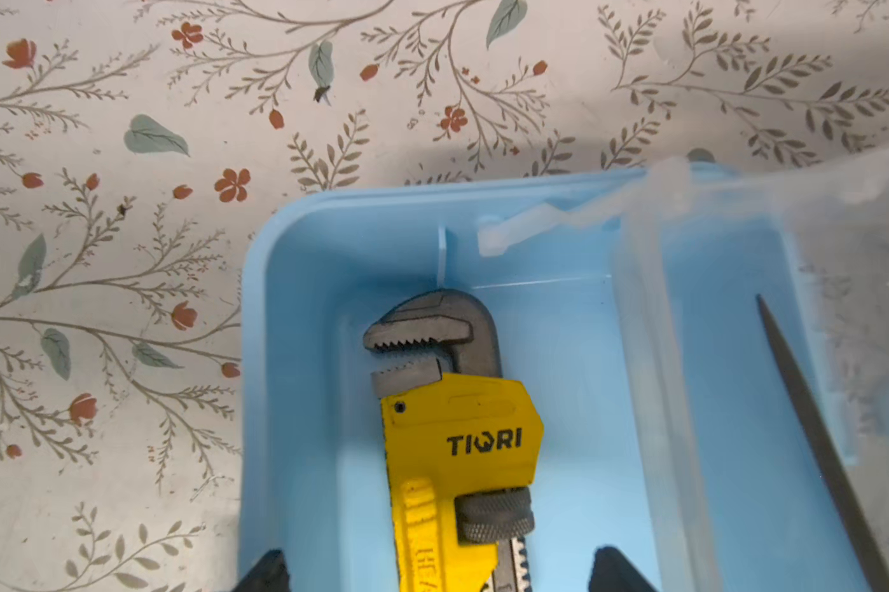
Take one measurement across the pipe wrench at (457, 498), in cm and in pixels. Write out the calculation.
True size ≈ 5.1 cm
Edges: (392, 507), (528, 489)
Size in the image = √((528 - 392)² + (507 - 489)²) = 137 px
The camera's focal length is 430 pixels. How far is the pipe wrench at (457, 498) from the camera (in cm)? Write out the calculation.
Distance from the camera = focal length × true size / size in the image = 430 × 5.1 / 137 = 16.0 cm
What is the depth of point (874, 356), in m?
0.190
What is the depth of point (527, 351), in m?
0.186
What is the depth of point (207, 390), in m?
0.182
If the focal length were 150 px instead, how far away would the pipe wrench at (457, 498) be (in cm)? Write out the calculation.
Distance from the camera = focal length × true size / size in the image = 150 × 5.1 / 137 = 5.6 cm
